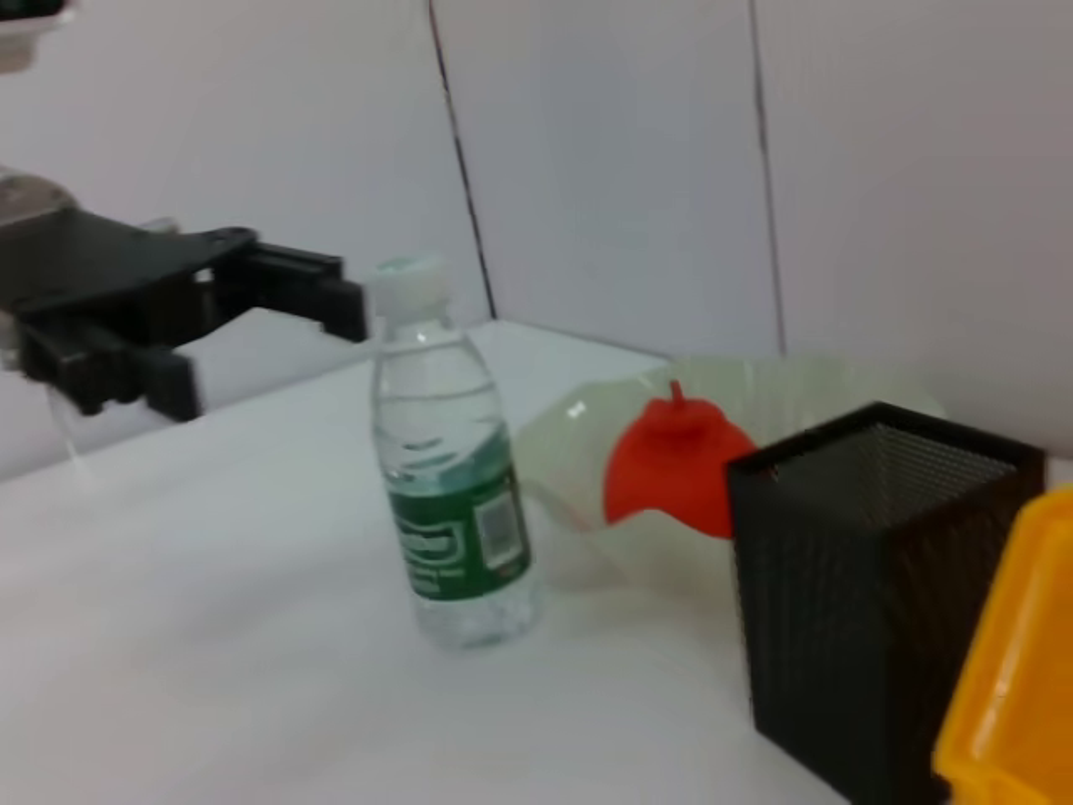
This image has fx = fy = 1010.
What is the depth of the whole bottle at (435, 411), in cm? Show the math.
True size ≈ 17.7 cm
Endpoints: (405, 258), (482, 644)
Size in the image = sqrt((482 - 405)^2 + (644 - 258)^2) = 394 px
Distance from the camera = focal length * true size / size in the image = 1010 * 17.7 / 394 = 45.4 cm
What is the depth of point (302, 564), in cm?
58.3
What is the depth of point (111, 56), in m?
0.800
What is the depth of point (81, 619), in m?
0.570
